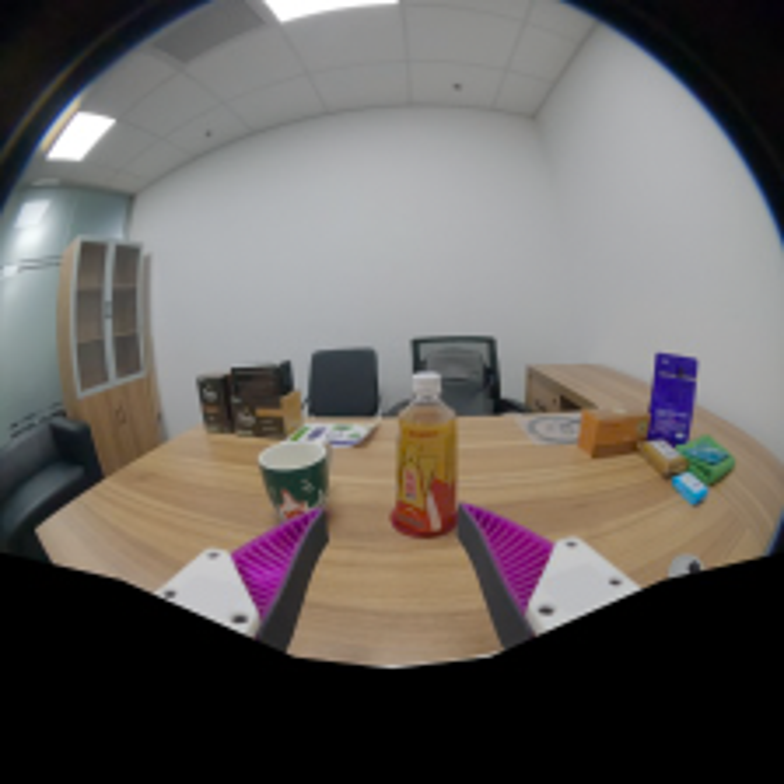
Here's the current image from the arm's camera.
Let me know the depth of the light wooden bench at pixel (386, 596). Give it in centimeters. Round it. Digits only.
25

Width of the drink bottle greater than 10 cm? Write 1 for yes and 0 for no.
0

At what distance from the camera does the drink bottle appear? Give it in centimeters. Round it. Digits only.
32

